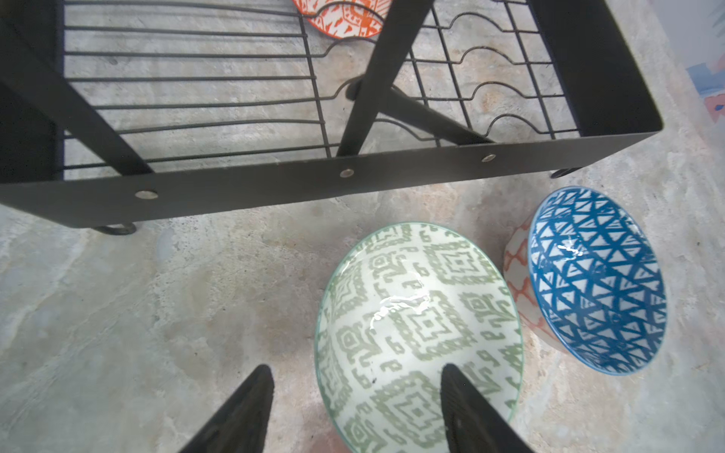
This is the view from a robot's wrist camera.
Check whether the end effector's approach axis comes within 0.03 m of the grey-green bowl at pixel (x=419, y=325).
A. Yes B. No
-> B
Check whether the end effector's approach axis comes within 0.04 m of the dish rack at pixel (x=242, y=188).
A. No B. Yes
-> A
how far forward must the claw go to be level with the dish rack at pixel (x=242, y=188)
[metres] Roughly is fine.
-> 0.07 m.
How far should the end effector advance along its axis to be level with the grey-green bowl at pixel (x=419, y=325)?
A. 0.27 m B. 0.14 m C. 0.04 m D. 0.07 m
-> D
